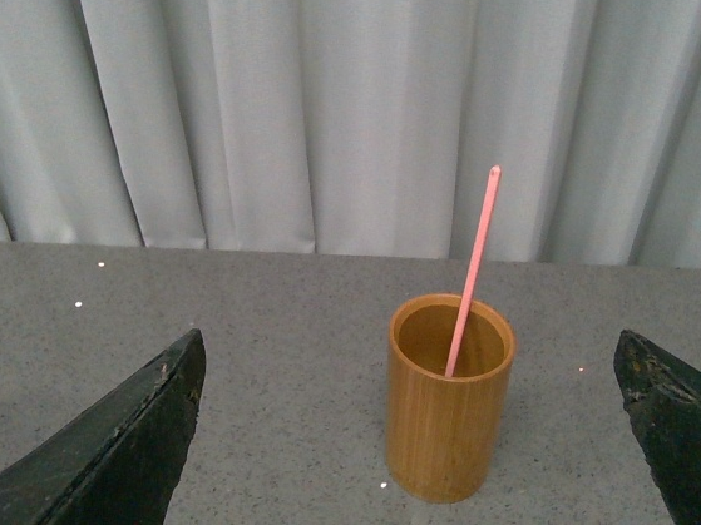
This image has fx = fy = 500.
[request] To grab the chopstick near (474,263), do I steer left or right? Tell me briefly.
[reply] The chopstick near (474,263) lies to the gripper's right.
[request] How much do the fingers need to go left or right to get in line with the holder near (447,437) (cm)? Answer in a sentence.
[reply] The sideways correction needed to align the end effector with the holder near (447,437) is 4.9 cm right.
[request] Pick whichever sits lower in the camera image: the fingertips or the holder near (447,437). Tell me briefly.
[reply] In the camera image, the holder near (447,437) appears lower than the fingertips.
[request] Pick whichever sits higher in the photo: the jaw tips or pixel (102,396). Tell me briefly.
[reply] In the photo, the jaw tips appear higher than pixel (102,396).
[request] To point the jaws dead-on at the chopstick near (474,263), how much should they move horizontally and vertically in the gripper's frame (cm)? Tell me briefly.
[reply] The gripper should go 7.1 cm right and 12.1 cm down.
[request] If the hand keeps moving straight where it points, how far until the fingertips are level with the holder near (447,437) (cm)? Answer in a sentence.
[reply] The forward offset of the holder near (447,437) from the gripper's fingertips along the approach axis is 13.5 cm.
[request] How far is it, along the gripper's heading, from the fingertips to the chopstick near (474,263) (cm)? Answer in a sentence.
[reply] Counting only the direction the gripper points, the chopstick near (474,263) is ahead of the jaw tips by 20.9 cm.
